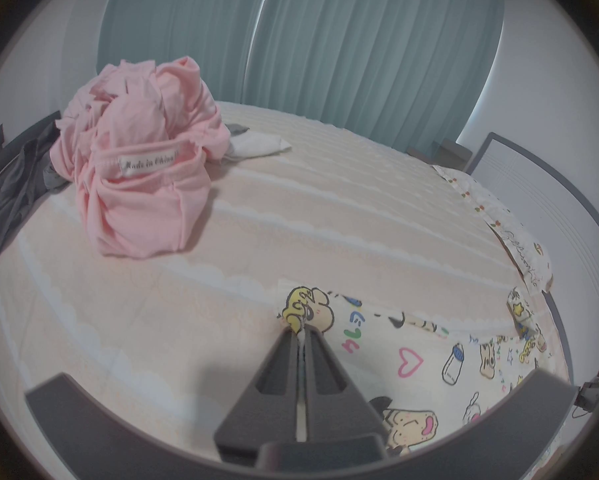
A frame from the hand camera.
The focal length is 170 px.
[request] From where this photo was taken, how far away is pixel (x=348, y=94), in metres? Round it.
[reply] 0.90 metres.
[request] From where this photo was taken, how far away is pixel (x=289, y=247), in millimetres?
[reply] 146 millimetres.
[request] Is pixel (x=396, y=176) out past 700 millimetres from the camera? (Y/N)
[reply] N.
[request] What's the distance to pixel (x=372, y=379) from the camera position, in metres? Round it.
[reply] 0.08 metres.
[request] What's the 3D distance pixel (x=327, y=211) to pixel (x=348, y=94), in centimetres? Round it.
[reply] 120 centimetres.
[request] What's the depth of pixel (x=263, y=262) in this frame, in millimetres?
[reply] 129 millimetres.
